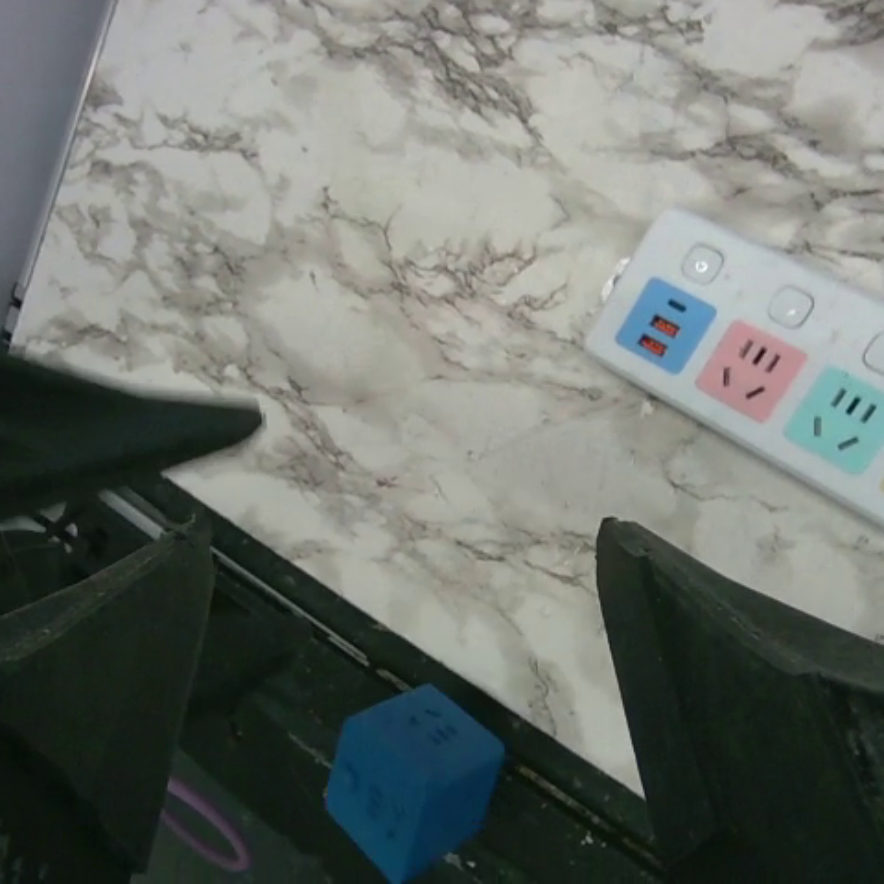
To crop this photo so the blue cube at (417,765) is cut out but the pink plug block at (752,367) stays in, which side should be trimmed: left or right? Left
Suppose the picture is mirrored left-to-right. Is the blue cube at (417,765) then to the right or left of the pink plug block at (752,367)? Right
